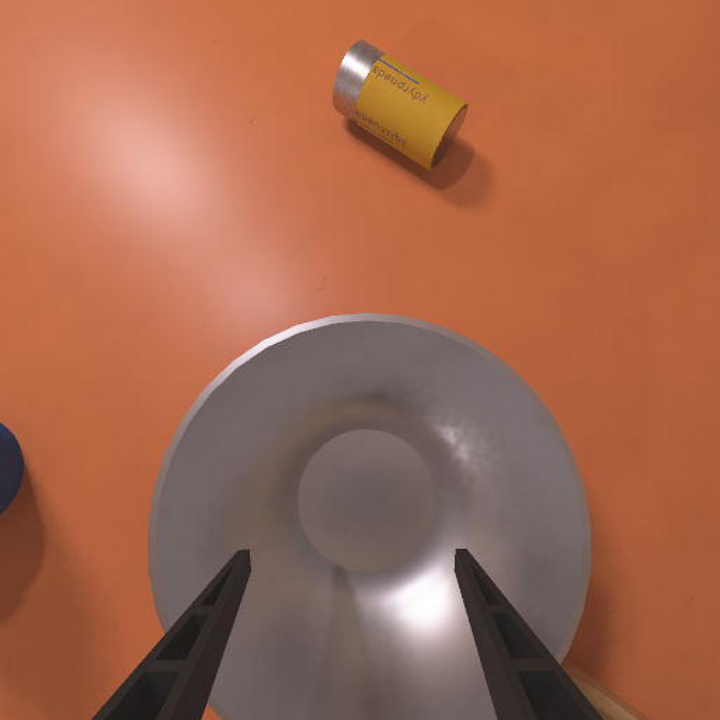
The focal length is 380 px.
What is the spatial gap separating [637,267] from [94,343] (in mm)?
288

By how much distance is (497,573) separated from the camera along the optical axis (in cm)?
16.2

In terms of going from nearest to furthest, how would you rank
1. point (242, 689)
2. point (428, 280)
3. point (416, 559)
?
point (242, 689) → point (416, 559) → point (428, 280)

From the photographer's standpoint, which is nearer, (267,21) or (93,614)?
(93,614)

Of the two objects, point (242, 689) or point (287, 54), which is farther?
point (287, 54)

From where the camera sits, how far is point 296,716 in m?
0.14

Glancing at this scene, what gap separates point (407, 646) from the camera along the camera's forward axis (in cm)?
16.1

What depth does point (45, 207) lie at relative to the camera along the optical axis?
0.21 metres

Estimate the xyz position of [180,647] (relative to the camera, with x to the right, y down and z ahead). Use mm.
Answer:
(-40, 64, 84)

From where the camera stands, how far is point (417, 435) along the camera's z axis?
0.19m

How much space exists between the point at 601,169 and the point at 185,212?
8.99 inches

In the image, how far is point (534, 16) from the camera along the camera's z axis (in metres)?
0.22

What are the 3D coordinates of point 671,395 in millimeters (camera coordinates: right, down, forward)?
(159, 18, 193)

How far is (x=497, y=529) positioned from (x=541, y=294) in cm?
12.0

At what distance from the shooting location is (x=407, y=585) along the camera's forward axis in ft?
0.58

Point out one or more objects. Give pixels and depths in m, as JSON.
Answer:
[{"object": "battery", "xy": [397, 104], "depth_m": 0.181}, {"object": "bowl", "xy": [368, 532], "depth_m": 0.181}]

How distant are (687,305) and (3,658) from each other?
0.38m

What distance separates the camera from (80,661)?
0.18 meters
